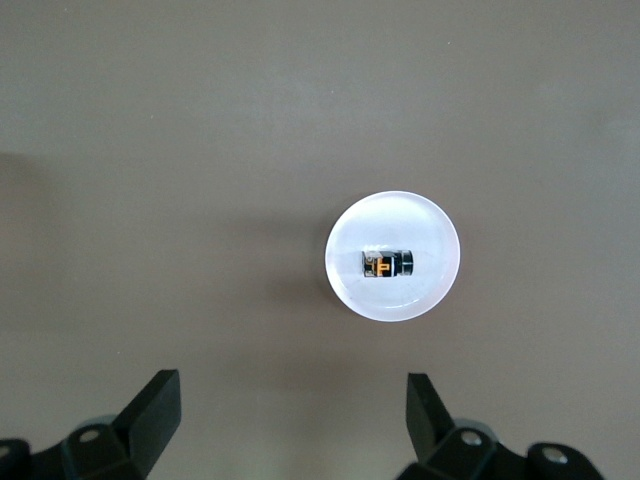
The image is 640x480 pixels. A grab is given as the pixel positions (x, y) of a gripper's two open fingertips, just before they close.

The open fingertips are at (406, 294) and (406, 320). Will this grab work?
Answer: Yes

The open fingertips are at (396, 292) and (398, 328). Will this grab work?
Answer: Yes

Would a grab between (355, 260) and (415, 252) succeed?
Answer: Yes

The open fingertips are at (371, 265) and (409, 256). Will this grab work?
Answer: No

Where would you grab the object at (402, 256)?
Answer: [[385, 243], [386, 279]]

